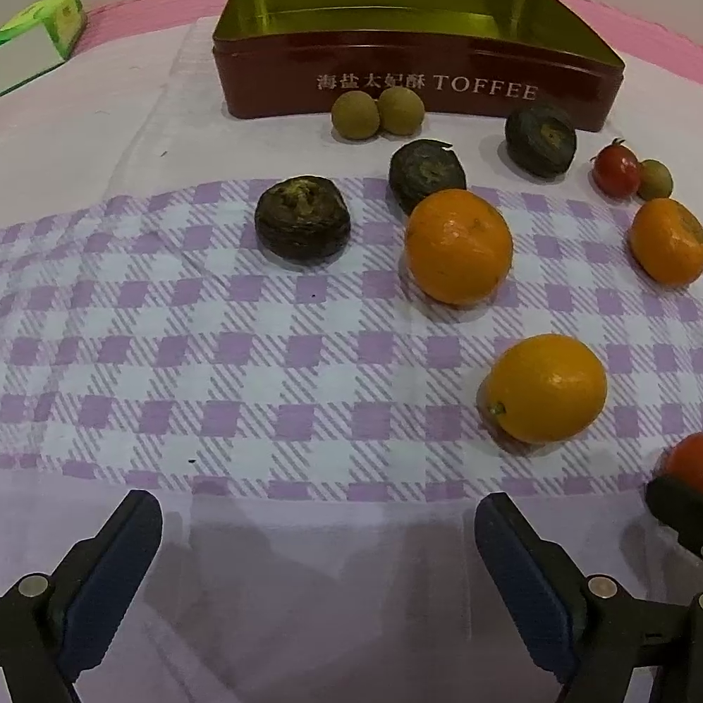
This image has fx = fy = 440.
> To avoid crossing, the arm entering from the image's right edge should take which object, the dark shrivelled fruit at (301, 217) or the red fruit at (615, 166)?
The red fruit.
> Slicing the image top to bottom at a point between the small orange at (457, 240) and the dark shrivelled fruit at (301, 217), would the small orange at (457, 240) be in the left or right half?
Right.
> If the small orange at (457, 240) shifted slightly left in the frame, would the horizontal distance between the small orange at (457, 240) and the red fruit at (615, 166) shrink?
No.
